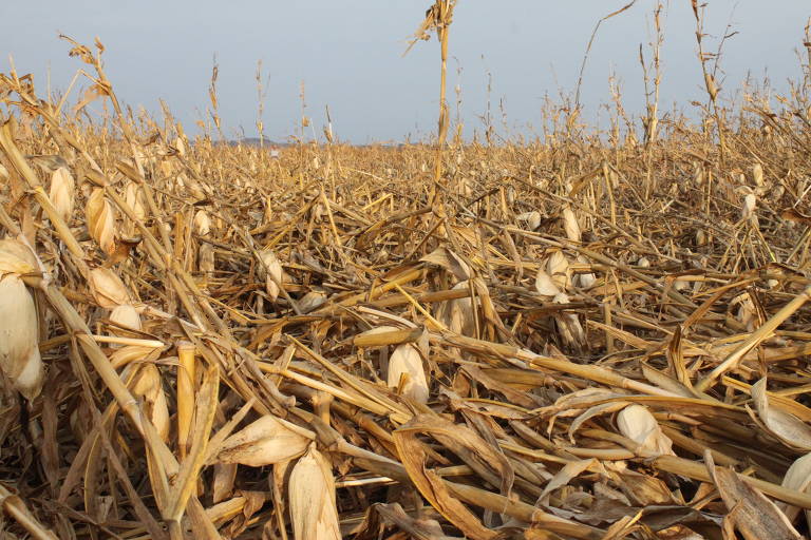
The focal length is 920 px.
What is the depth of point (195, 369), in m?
1.828
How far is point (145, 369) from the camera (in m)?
1.837
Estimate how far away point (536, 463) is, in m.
1.960
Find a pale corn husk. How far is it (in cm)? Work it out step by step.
Location: (265, 443)
Opposite edges: (217, 455), (314, 434)
Size in pixels = √((314 − 217)² + (455 − 434)²) = 99 px
Actual size ≈ 19.0 cm
Distance from the camera = focal length × actual size / size in pixels = 920 × 19.0 / 99 = 176.6 cm
